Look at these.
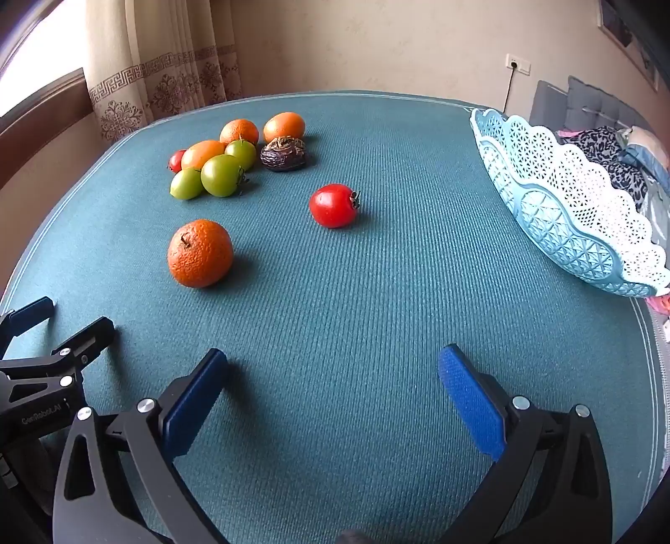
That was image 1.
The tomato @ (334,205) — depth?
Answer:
~13.8 centimetres.
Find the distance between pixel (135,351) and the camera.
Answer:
~10.7 centimetres.
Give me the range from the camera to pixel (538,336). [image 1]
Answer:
~10.4 centimetres.
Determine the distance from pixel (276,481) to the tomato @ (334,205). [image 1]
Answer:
~13.6 centimetres.
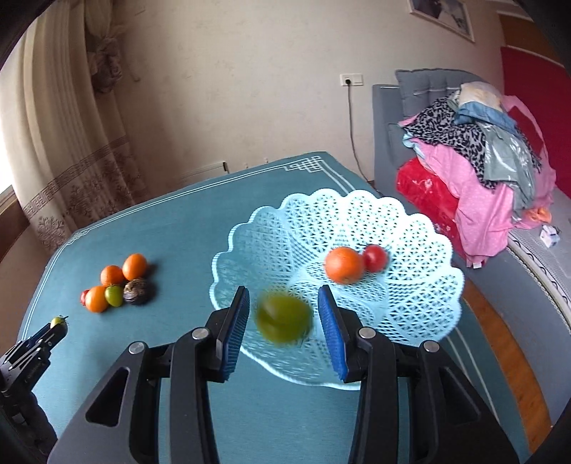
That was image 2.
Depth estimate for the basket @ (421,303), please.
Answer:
~16.1 centimetres.
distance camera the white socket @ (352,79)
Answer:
~119.0 centimetres.
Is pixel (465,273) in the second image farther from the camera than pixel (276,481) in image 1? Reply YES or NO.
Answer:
YES.
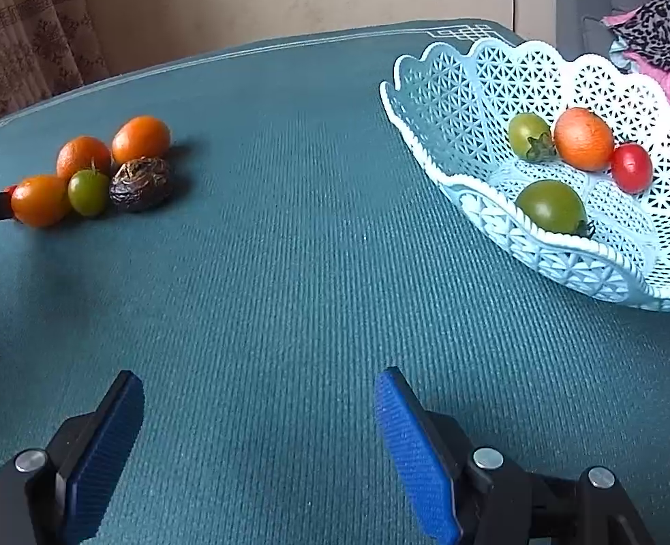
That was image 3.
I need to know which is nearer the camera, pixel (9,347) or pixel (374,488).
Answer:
Pixel (374,488).
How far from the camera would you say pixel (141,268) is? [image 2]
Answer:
~25.3 centimetres.
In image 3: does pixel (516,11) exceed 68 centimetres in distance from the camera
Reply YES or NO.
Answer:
YES.
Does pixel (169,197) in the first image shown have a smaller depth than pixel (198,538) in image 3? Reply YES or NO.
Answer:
NO.
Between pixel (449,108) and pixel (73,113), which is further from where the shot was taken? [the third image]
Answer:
Pixel (73,113).
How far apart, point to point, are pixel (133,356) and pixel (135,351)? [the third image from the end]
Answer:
~0.3 centimetres.
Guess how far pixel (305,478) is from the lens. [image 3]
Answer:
~12.3 centimetres.
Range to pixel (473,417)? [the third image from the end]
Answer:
~7.0 centimetres.
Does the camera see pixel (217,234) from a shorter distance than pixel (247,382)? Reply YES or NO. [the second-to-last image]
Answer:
NO.
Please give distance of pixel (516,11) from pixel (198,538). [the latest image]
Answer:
~173.1 centimetres.
